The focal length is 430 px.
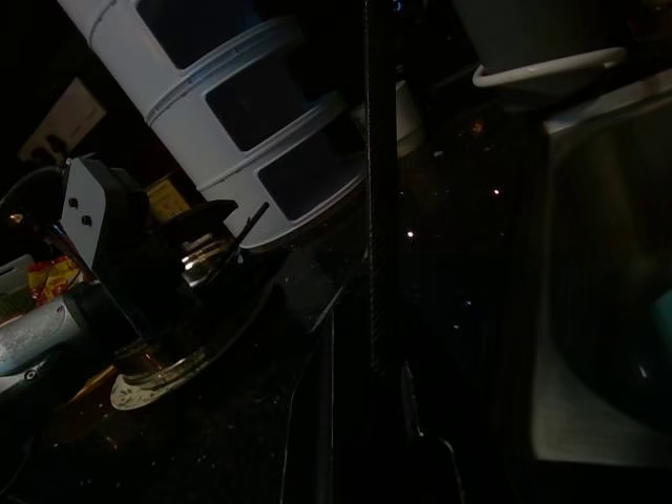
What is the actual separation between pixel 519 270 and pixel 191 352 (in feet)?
0.84

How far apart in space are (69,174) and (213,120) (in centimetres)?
25.8

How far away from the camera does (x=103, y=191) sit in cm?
23.0

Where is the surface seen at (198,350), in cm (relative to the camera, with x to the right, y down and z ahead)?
(-11.5, 8.9, 35.0)

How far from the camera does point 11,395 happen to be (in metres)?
0.26

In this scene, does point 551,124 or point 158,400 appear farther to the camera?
point 551,124

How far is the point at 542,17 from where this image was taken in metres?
0.40

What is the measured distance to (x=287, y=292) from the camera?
40.7 centimetres

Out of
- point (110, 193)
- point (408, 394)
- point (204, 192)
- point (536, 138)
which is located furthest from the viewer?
point (204, 192)

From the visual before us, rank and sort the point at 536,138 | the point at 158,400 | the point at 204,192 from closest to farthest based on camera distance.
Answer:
the point at 158,400 → the point at 536,138 → the point at 204,192

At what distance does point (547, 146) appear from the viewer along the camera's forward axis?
16.96 inches

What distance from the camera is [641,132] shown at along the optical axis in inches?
15.31

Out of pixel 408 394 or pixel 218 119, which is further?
pixel 218 119

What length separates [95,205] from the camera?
23.7 centimetres

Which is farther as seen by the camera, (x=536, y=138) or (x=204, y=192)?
(x=204, y=192)

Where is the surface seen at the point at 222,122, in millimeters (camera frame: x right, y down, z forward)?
(-132, -136, 483)

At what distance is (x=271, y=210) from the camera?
0.52 m

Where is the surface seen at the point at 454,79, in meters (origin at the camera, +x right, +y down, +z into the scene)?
(0.153, -0.216, 0.568)

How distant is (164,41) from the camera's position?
1.493ft

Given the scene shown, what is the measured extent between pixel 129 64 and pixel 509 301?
472 mm

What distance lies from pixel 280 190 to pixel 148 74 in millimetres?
194

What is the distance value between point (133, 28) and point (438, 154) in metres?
0.36

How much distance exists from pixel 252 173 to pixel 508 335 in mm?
371
